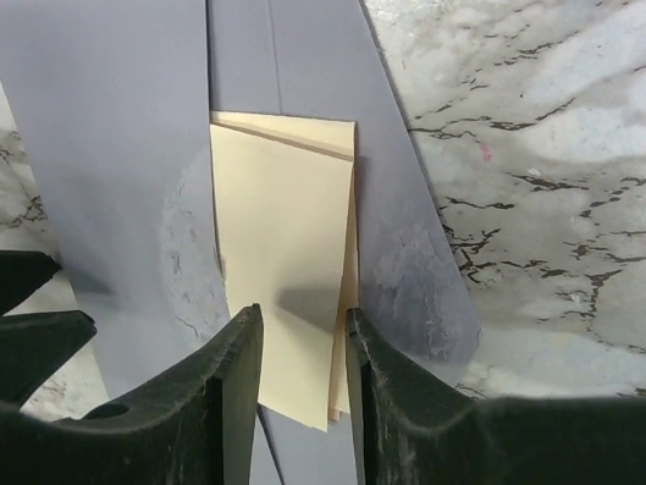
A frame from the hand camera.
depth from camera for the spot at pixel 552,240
About 0.120 metres.
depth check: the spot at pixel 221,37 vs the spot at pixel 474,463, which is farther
The spot at pixel 221,37.
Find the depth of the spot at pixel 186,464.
About 0.067 metres.
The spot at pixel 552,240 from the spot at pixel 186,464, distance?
About 0.100 metres.
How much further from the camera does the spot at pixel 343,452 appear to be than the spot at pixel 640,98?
About 0.082 metres.
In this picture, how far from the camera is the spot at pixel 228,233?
About 0.160 metres.
